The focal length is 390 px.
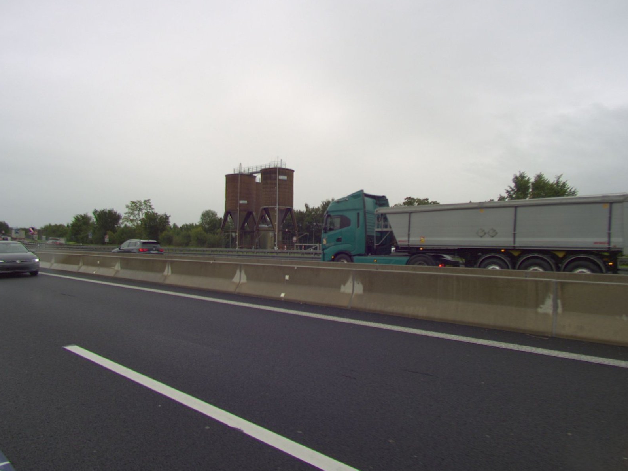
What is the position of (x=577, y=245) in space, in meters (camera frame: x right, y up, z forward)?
(8.48, -0.31, 13.48)

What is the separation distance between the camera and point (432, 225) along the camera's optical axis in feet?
61.3

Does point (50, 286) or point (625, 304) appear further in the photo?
point (50, 286)

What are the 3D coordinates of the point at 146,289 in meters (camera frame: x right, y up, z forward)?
(-5.06, -1.57, 11.52)

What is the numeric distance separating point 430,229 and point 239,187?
64.5 m

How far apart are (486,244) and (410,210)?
421 cm

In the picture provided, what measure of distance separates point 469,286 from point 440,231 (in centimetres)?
1198

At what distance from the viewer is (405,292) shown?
762cm

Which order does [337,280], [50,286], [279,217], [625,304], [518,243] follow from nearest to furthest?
[625,304] < [337,280] < [50,286] < [518,243] < [279,217]

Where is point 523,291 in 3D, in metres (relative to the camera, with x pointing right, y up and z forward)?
(3.25, -0.85, 6.47)

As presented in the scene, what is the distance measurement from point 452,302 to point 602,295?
6.74 feet

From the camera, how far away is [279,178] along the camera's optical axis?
7090cm

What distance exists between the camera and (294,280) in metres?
9.21

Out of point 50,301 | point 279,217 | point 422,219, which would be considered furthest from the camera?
point 279,217

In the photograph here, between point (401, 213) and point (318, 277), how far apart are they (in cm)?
936

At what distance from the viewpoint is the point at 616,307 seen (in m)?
5.76

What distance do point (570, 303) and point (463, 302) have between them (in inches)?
58.5

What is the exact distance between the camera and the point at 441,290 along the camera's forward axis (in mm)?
7231

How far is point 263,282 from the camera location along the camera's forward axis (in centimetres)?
988

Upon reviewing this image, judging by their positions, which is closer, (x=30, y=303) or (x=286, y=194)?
(x=30, y=303)

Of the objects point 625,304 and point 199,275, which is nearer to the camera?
point 625,304

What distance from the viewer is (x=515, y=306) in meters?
6.49

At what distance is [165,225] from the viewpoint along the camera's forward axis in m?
77.5
